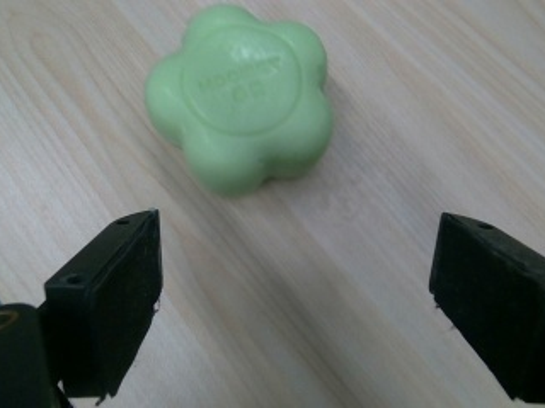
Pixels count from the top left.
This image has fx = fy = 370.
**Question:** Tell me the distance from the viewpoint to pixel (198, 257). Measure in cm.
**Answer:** The range from the camera to pixel (198, 257) is 14.2 centimeters.

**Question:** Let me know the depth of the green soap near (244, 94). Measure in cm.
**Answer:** From the lens, the green soap near (244, 94) is about 11.7 centimeters away.

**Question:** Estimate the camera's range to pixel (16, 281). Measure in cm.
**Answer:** The depth of pixel (16, 281) is 13.6 centimeters.

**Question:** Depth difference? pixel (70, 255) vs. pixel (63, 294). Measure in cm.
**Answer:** The extra depth of pixel (70, 255) over pixel (63, 294) is 7.8 centimeters.

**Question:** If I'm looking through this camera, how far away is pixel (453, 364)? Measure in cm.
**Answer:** From the lens, pixel (453, 364) is about 14.3 centimeters away.

